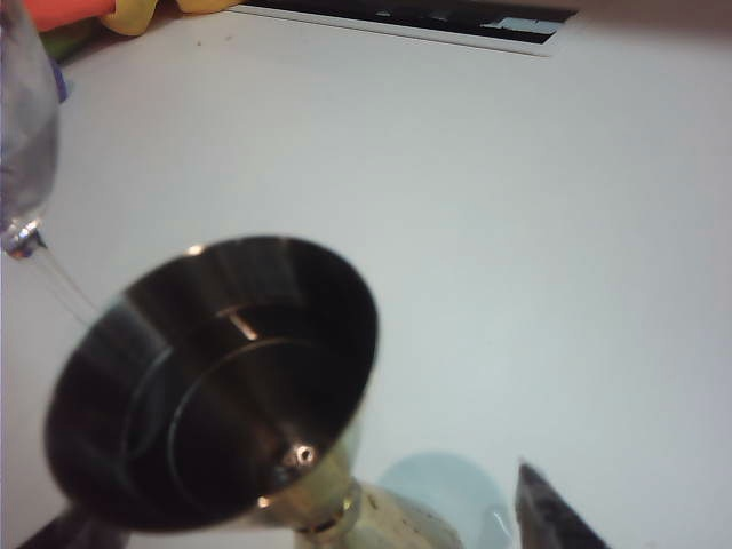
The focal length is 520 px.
From the lens, pixel column 402, row 451 is about 7.2 inches away.
The depth of pixel column 17, row 78 is 4.8 inches.
When pixel column 349, row 246 and pixel column 454, row 103 are compared by camera distance, the farther is pixel column 454, row 103.
Pixel column 32, row 506 has a depth from the camera of 7.7 inches.
